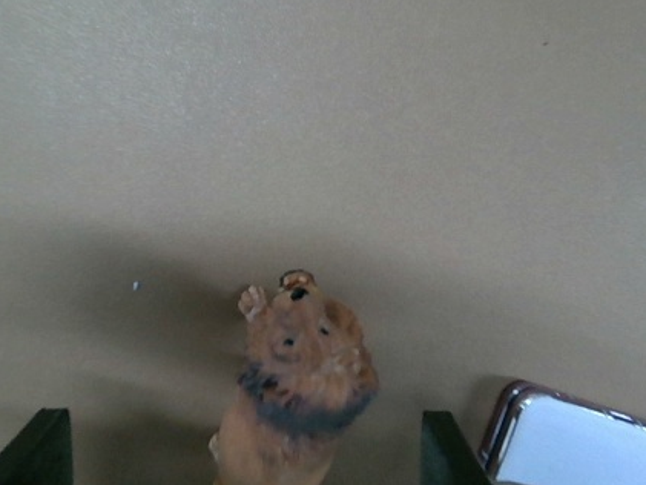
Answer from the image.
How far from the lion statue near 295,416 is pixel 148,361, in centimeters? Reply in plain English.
The vector from pixel 148,361 to the lion statue near 295,416 has a length of 8.4 cm.
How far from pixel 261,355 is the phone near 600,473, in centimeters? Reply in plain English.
The vector from the phone near 600,473 to pixel 261,355 has a length of 15.0 cm.
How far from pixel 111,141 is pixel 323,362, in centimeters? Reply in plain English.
The vector from pixel 323,362 to pixel 111,141 has a length of 10.7 cm.
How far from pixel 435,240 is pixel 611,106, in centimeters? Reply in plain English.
The vector from pixel 611,106 to pixel 435,240 has a length of 8.0 cm.
